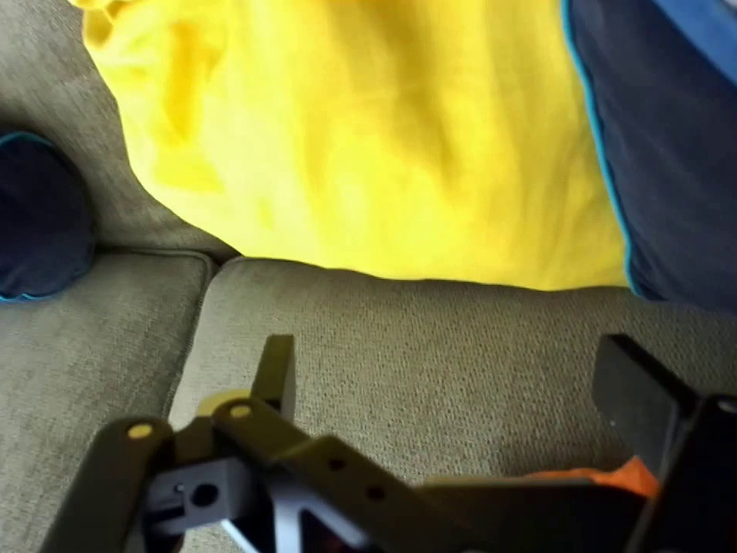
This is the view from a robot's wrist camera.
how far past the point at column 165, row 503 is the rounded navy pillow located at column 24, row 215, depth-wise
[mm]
Around 404 mm.
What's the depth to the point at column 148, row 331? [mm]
Around 541 mm.
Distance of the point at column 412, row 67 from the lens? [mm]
Around 238 mm.
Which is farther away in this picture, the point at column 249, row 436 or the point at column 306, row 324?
The point at column 306, row 324.
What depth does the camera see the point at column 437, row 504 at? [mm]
Around 86 mm.
